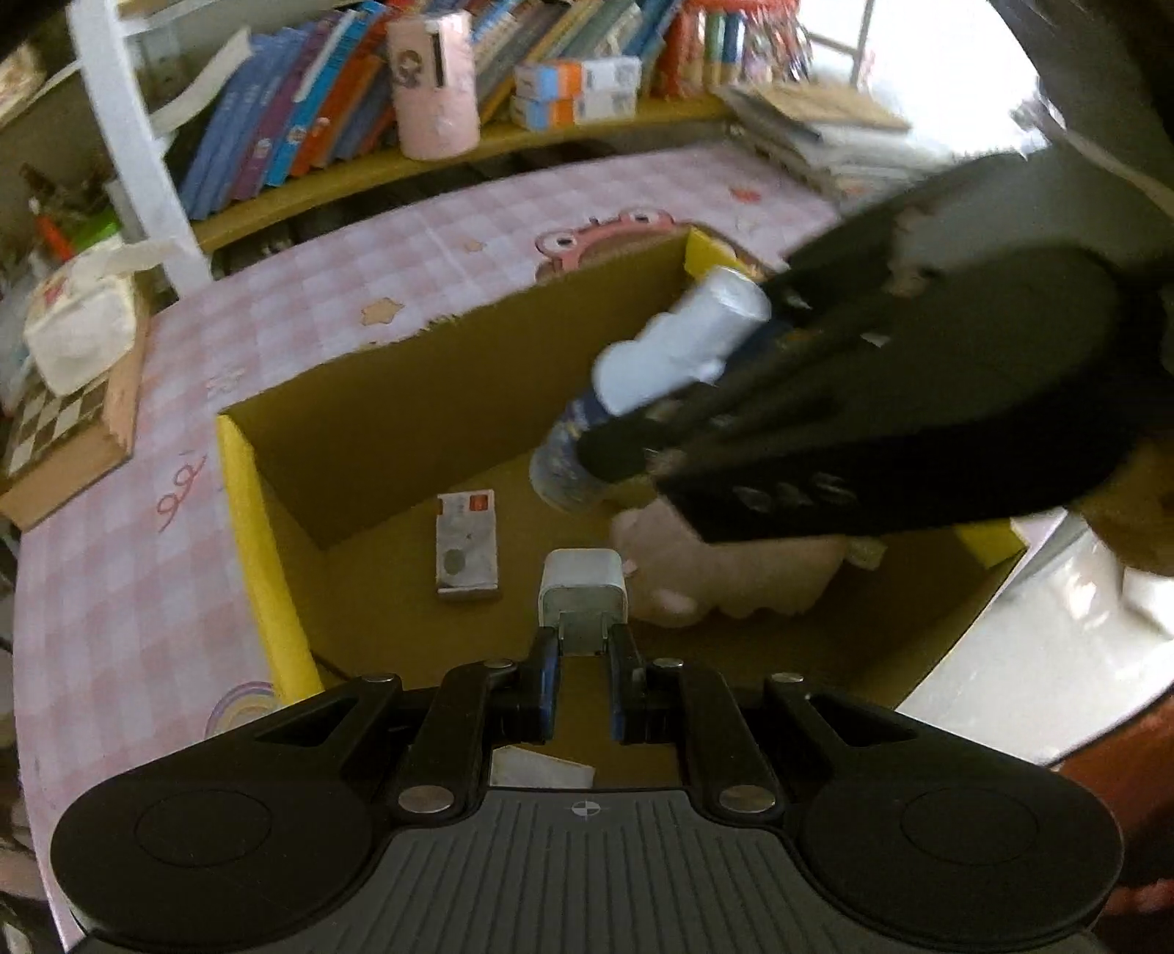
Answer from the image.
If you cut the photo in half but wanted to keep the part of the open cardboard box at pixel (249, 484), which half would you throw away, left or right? right
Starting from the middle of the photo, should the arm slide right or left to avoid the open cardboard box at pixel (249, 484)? right
